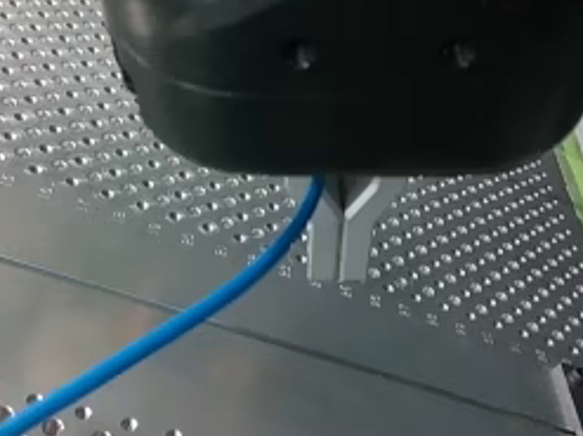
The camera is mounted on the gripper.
pixel (x=187, y=241) compared to pixel (x=492, y=309), nearer: pixel (x=187, y=241)
pixel (x=477, y=309) camera depth: 47.1 cm
shallower of pixel (x=227, y=340) and pixel (x=577, y=239): pixel (x=227, y=340)
